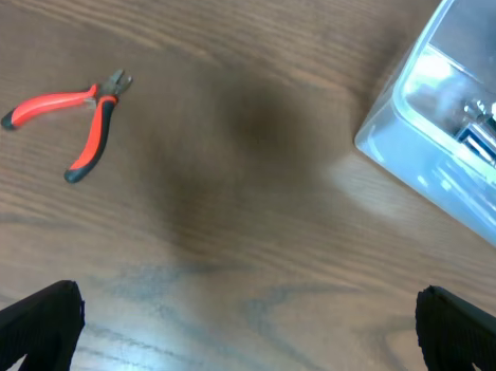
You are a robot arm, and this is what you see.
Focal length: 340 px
[request] Should a rope on the container at column 473, row 131 be pulled rightwards to centre it in the frame?
[reply] no
[request] Seen from the camera, to align the gripper with the red pliers at column 102, row 94, should I move the red pliers at column 102, row 94 left or right?
[reply] right
[request] When laying out callouts, which side of the red pliers at column 102, row 94, right or left, is nearer the gripper?
[reply] right
